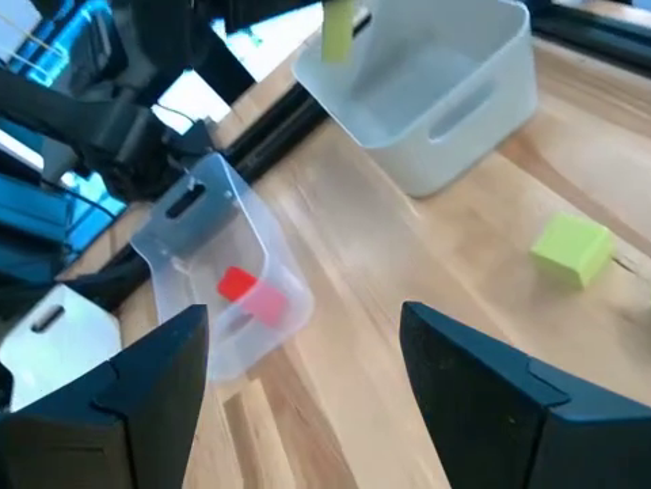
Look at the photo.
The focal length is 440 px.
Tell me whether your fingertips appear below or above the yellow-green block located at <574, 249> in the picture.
In the picture, the fingertips are below the yellow-green block located at <574, 249>.
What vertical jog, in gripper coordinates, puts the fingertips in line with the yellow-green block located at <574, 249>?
Move 0.034 m down.
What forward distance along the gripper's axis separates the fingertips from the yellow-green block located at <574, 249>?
Close to 0.137 m.
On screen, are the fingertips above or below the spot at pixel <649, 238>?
In the image, the fingertips are below the spot at pixel <649, 238>.
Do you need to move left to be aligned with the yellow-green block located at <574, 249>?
no
